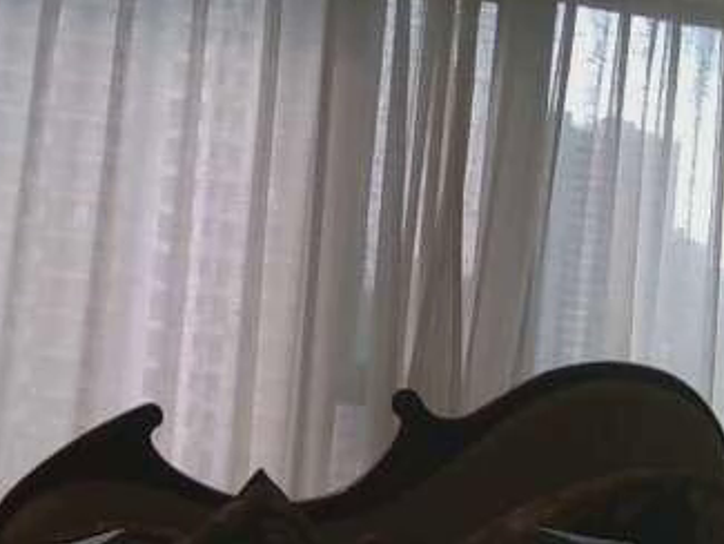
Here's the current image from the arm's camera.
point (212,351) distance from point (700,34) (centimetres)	176
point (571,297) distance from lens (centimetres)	264
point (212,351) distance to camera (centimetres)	235
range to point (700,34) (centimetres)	280
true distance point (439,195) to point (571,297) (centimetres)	50
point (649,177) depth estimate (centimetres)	273
